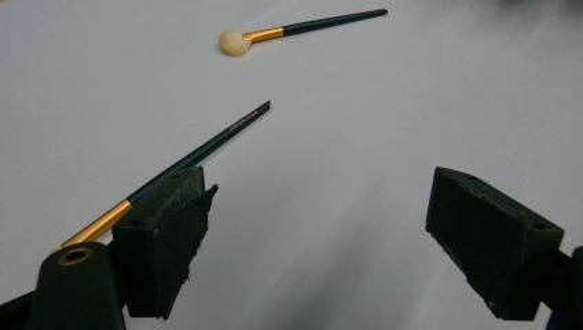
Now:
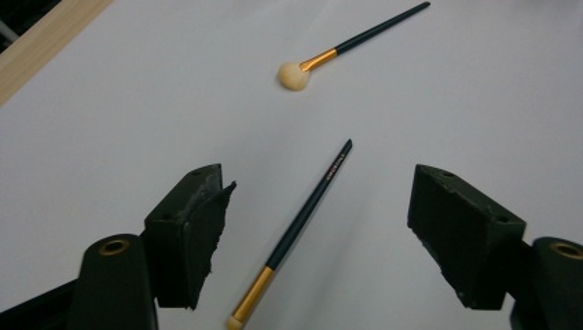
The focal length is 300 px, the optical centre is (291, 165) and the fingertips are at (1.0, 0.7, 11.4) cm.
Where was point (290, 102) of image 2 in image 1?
[226, 65]
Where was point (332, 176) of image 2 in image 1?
[237, 128]
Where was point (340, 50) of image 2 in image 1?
[287, 30]
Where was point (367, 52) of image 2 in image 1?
[315, 38]
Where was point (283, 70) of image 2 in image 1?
[225, 35]
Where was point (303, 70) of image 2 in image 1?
[245, 39]
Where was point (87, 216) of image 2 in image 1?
out of view
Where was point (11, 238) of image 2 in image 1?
out of view
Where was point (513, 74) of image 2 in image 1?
[458, 77]
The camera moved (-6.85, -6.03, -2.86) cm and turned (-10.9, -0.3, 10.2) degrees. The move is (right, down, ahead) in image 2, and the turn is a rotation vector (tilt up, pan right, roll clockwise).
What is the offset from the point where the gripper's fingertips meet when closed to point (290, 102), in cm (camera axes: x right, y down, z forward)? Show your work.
Match in image 1: (226, 65)
Lens distortion: small
Without the rotation = (226, 65) rotated by (10.9, 0.3, -10.2) degrees = (199, 12)
Parallax in x = 199 − 290 = -91 px
Pixels from centre = 199 − 291 = -92 px
Depth = (focal length × move right − pixels from centre × move ahead) ÷ parallax = (300 × (-6.85) − (-92) × (-2.86)) ÷ (-91) = (-2055 − 263.12) ÷ (-91) = -2318.12 ÷ (-91) = 25.5 cm
Right of the camera = (x − centre x) × depth ÷ focal length = (290 − 291) × 25.5 ÷ 300 = -0.1 cm
Down from the camera = (y − centre y) × depth ÷ focal length = (102 − 165) × 25.5 ÷ 300 = -5.4 cm
Offset = (right, down, depth) − fingertips = (-0.1, -5.4, 25.5) − (1.0, 0.7, 11.4) = (-1.1, -6.1, 14.1) cm
Would the fingertips close on that exact spot? no
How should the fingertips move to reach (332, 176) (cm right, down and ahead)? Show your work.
Match in image 1: (237, 128)
Lens distortion: small
Without the rotation = (237, 128) rotated by (10.9, 0.3, -10.2) degrees = (225, 79)
Parallax in x = 225 − 332 = -107 px
Pixels from centre = 225 − 291 = -66 px
Depth = (focal length × move right − pixels from centre × move ahead) ÷ parallax = (300 × (-6.85) − (-66) × (-2.86)) ÷ (-107) = (-2055 − 188.76) ÷ (-107) = -2243.76 ÷ (-107) = 21.0 cm
Right of the camera = (x − centre x) × depth ÷ focal length = (332 − 291) × 21.0 ÷ 300 = 2.9 cm
Down from the camera = (y − centre y) × depth ÷ focal length = (176 − 165) × 21.0 ÷ 300 = 0.8 cm
Offset = (right, down, depth) − fingertips = (2.9, 0.8, 21.0) − (1.0, 0.7, 11.4) = (1.9, 0.1, 9.6) cm
Would the fingertips close on that exact spot? no
